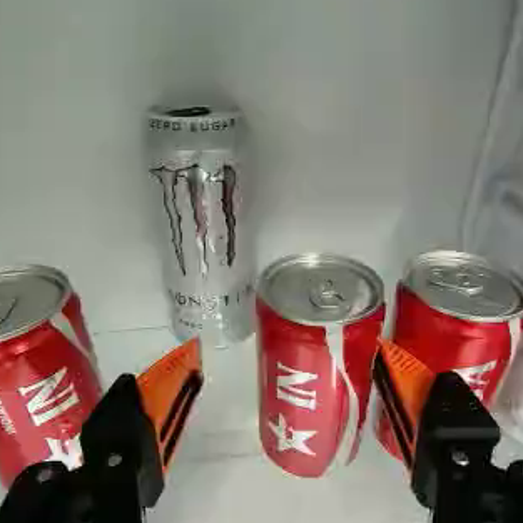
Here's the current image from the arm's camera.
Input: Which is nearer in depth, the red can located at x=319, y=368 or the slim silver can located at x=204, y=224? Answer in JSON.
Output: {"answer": "red can"}
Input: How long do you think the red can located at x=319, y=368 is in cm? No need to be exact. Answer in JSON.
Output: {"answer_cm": 11}
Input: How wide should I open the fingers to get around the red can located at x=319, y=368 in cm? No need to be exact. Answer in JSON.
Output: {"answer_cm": 5}
